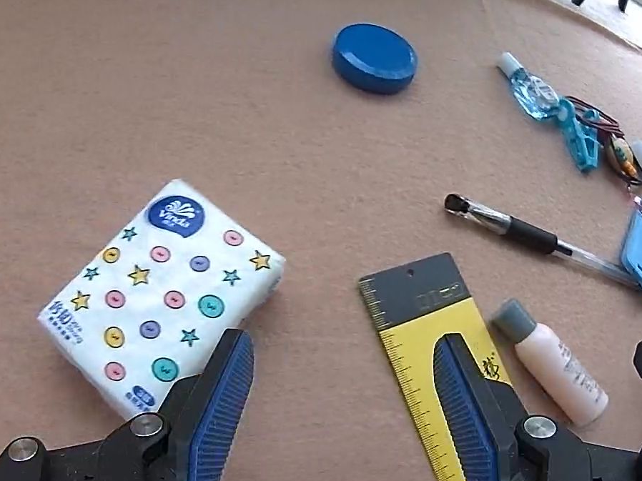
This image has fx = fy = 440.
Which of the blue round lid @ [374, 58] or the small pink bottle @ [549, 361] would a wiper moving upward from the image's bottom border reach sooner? The small pink bottle.
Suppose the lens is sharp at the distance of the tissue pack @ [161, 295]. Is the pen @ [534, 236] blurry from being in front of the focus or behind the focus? Behind the focus.
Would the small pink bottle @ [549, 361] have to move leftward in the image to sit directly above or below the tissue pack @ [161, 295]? Yes.
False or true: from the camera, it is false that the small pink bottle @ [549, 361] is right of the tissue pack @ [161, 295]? False.
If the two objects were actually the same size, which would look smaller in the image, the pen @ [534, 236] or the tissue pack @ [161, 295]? The pen.
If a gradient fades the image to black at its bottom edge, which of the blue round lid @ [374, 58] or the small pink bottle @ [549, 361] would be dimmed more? The small pink bottle.
